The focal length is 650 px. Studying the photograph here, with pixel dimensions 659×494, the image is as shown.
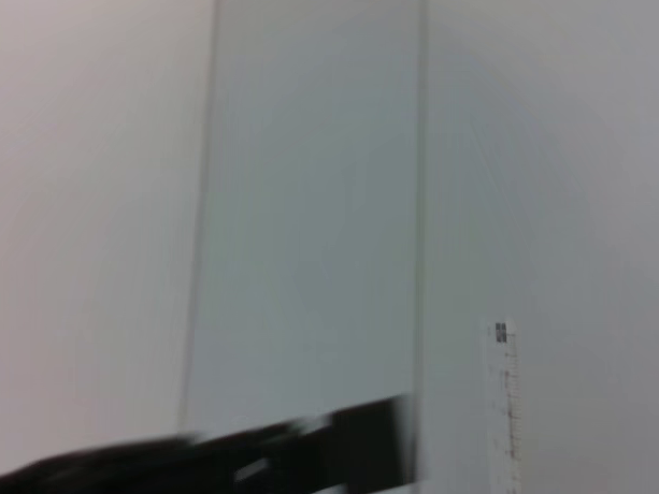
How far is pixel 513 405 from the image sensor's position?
0.474 metres

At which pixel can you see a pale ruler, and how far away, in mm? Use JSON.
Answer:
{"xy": [503, 405], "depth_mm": 480}

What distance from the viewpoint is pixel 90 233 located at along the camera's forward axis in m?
0.773

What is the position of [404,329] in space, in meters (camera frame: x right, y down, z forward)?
(0.066, 0.072, 0.569)

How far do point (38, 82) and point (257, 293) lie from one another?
1.125 feet

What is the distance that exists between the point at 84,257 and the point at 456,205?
45.0cm

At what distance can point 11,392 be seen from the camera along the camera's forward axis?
0.704 meters

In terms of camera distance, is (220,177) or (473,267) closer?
(473,267)

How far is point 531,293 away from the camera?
47.7 cm

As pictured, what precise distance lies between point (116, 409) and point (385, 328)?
374mm

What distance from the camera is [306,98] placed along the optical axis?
2.432ft

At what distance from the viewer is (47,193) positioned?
744 millimetres

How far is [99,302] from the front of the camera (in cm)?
77.3

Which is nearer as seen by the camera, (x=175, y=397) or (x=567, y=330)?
(x=567, y=330)

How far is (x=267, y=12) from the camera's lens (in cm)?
83.6

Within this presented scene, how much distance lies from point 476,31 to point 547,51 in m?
0.080

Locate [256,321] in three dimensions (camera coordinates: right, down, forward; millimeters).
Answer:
(-84, 86, 752)

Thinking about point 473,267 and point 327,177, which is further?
point 327,177
